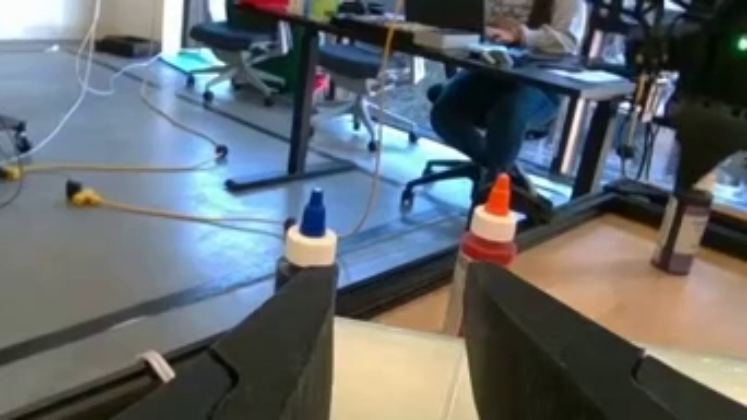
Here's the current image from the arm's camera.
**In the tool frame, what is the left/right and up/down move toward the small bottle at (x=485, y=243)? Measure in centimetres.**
Right: 9.0 centimeters / down: 13.3 centimeters

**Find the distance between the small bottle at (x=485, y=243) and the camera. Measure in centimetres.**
43.3 centimeters

